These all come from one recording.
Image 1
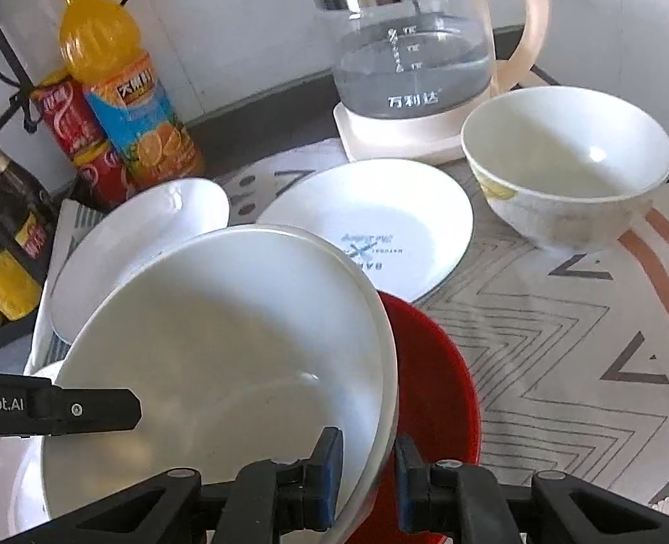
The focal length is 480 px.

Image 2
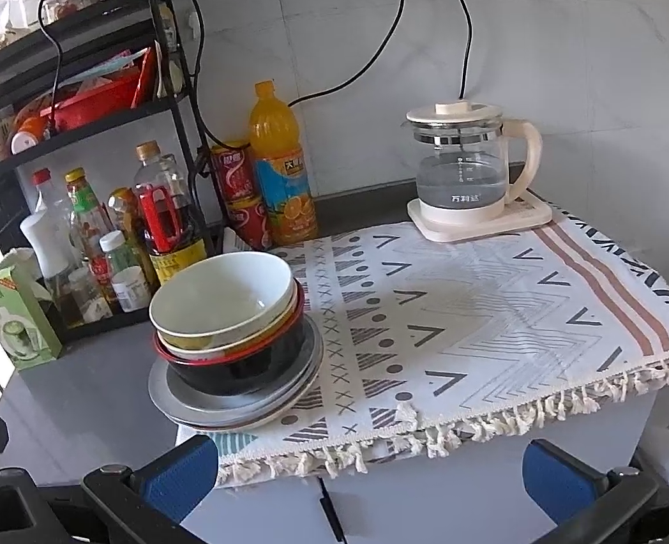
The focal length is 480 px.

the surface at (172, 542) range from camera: 6 cm
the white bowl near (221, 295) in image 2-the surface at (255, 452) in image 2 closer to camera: the surface at (255, 452) in image 2
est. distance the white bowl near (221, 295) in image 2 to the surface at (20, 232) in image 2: 52 cm
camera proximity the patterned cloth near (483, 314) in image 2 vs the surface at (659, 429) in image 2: the patterned cloth near (483, 314) in image 2
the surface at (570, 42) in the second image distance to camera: 77 cm
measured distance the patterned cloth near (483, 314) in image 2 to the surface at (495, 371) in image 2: 10 cm
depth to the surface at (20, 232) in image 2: 74 cm
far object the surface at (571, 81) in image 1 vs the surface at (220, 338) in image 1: the surface at (571, 81) in image 1
